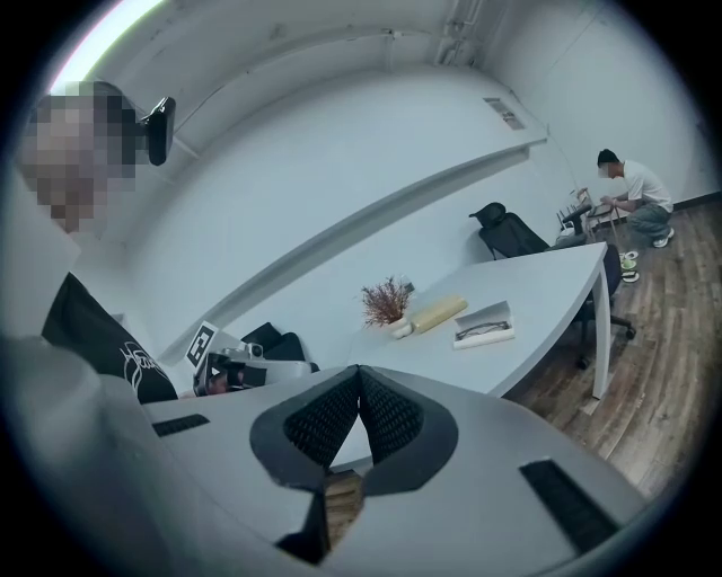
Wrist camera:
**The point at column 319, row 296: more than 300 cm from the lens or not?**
No

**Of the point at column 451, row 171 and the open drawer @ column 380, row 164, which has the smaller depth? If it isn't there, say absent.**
absent

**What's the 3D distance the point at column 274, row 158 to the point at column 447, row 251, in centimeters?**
About 157.7 cm, straight-line.

